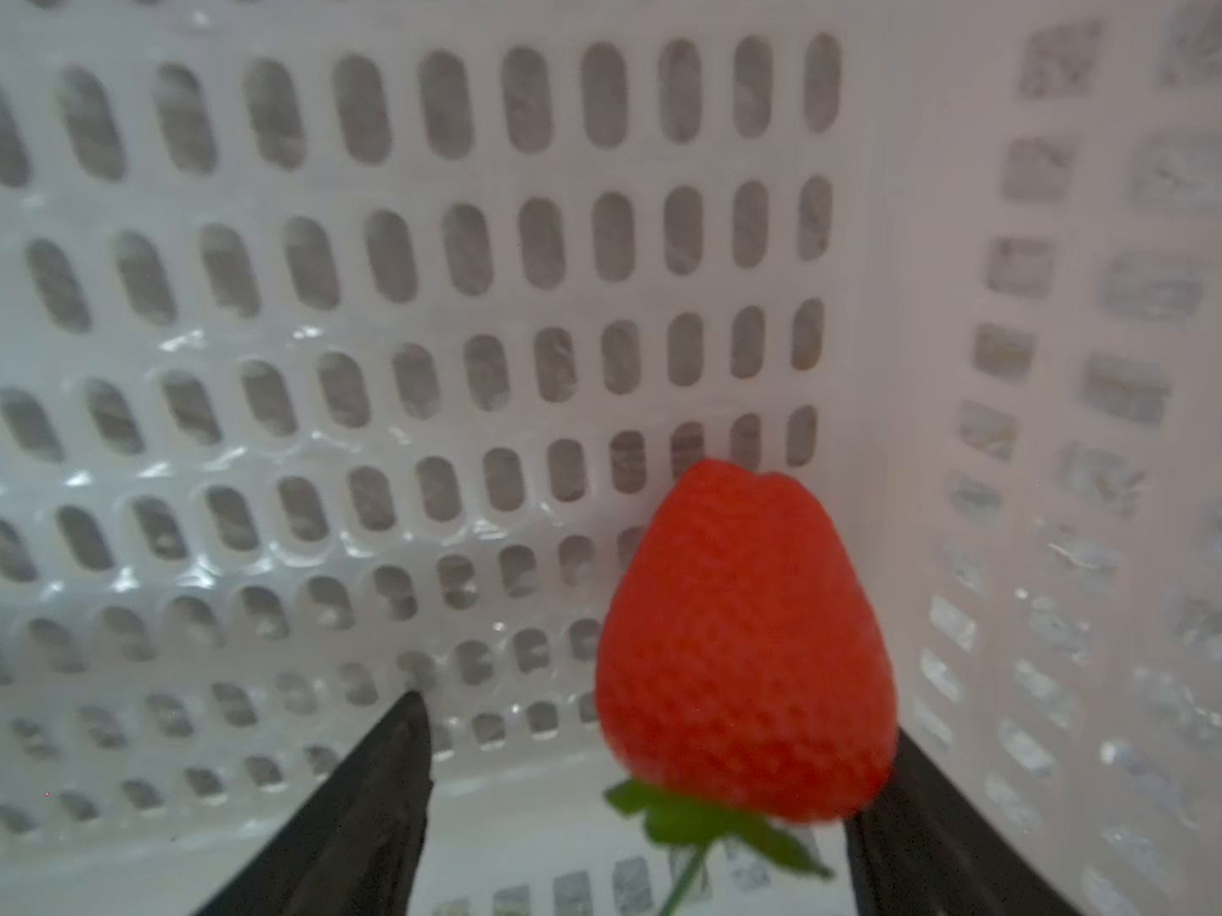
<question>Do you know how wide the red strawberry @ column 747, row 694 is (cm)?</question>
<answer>Somewhere near 3.8 cm.</answer>
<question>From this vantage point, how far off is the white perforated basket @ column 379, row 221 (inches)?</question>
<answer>Estimated at 3.0 in.</answer>
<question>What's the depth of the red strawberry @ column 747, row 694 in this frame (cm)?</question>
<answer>It's about 6.8 cm away.</answer>
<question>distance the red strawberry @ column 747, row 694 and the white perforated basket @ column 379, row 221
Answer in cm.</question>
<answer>About 7.3 cm apart.</answer>
